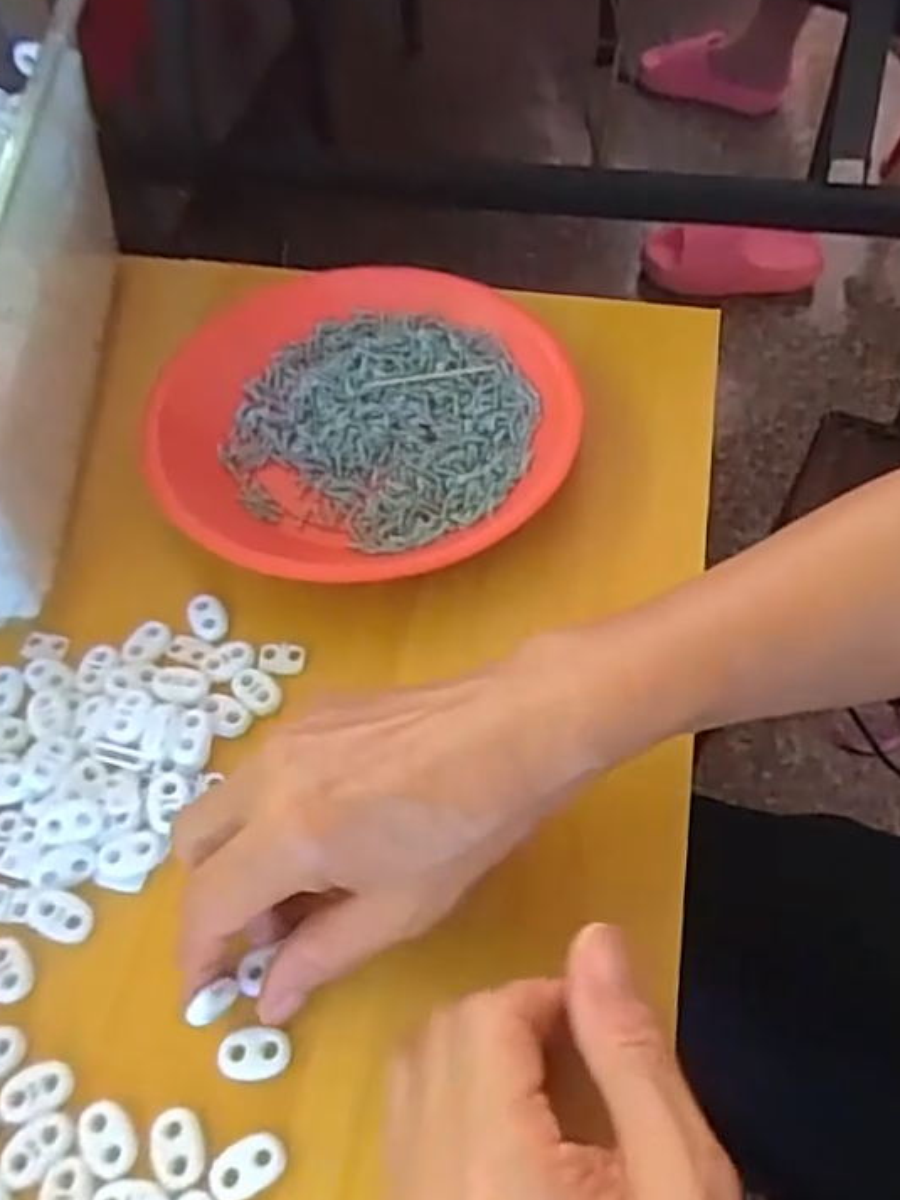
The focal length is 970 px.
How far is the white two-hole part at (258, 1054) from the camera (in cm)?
30.9
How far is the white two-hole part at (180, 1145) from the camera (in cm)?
29.4
